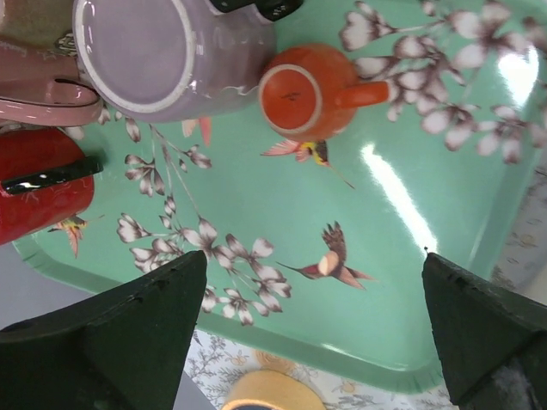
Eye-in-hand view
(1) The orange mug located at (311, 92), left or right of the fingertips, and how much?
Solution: 1 mm to the left
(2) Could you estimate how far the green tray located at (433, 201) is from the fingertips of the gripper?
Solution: approximately 144 mm
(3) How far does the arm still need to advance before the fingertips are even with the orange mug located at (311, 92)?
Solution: approximately 99 mm
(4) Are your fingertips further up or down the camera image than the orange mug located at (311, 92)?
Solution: down
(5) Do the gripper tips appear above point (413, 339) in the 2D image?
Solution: yes
